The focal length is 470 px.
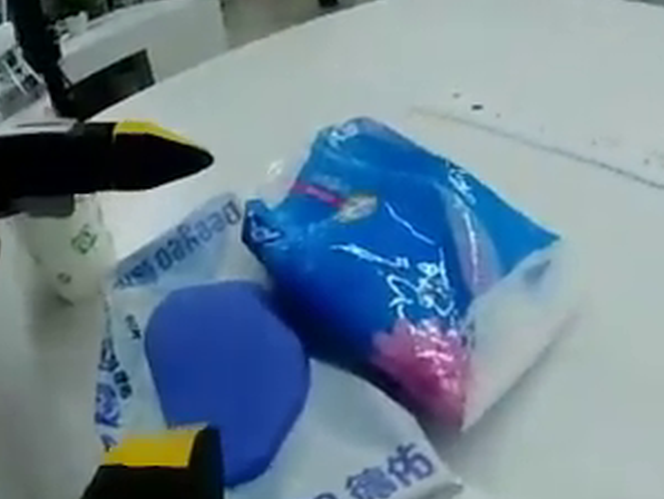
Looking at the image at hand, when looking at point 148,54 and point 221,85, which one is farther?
point 148,54

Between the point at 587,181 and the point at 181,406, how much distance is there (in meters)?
0.26

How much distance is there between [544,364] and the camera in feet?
0.58

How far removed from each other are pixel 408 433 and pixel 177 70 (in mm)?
2078

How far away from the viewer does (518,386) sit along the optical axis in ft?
0.56

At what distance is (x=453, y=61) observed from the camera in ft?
1.53

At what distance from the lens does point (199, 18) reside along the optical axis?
1.83 m

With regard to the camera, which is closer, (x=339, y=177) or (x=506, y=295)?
(x=506, y=295)

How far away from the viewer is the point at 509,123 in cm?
33.5

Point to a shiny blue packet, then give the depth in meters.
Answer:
(402, 255), 0.169 meters

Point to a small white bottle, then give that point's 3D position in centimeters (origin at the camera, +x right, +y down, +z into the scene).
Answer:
(67, 243), at (-16.1, -0.1, 25.3)

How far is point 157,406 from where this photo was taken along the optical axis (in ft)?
0.65

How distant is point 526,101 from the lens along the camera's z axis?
1.184 ft

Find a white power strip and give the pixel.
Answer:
(591, 154)

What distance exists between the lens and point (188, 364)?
0.666 ft

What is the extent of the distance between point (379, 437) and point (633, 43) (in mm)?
544

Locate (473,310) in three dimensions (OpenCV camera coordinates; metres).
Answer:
(0.041, 0.018, 0.135)

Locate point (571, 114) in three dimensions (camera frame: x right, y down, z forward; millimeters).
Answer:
(185, -107, 328)

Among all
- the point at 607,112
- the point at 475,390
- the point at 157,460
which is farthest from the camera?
the point at 607,112

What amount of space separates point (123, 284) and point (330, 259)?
0.468 ft
